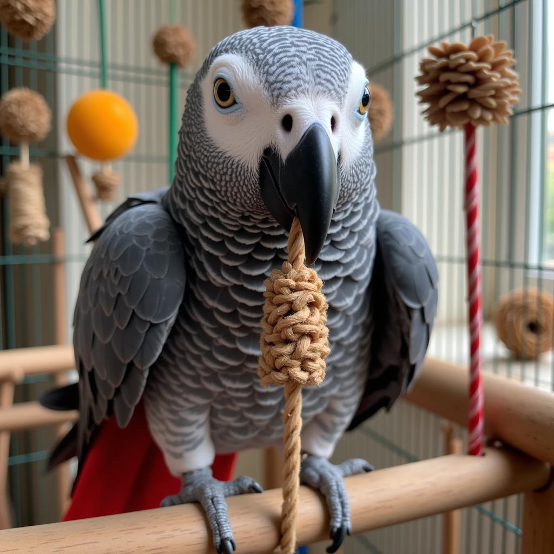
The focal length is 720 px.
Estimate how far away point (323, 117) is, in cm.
31.5
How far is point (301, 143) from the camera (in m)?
0.309
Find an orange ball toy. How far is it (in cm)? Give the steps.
Position in the image: (102, 125)
Endpoints: (76, 99), (129, 151)
Apparent size = sqrt((129 - 76)^2 + (151 - 99)^2) = 74 px
True size ≈ 5.6 cm
Distance from the camera = focal length * true size / apparent size = 720 * 5.6 / 74 = 54.5 cm
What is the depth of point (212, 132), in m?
0.353
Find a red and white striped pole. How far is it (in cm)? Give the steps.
Position in the image: (472, 295)
Endpoints: (469, 123), (475, 455)
Apparent size = sqrt((475 - 469)^2 + (455 - 123)^2) = 332 px
True size ≈ 18.5 cm
Distance from the camera = focal length * true size / apparent size = 720 * 18.5 / 332 = 40.1 cm
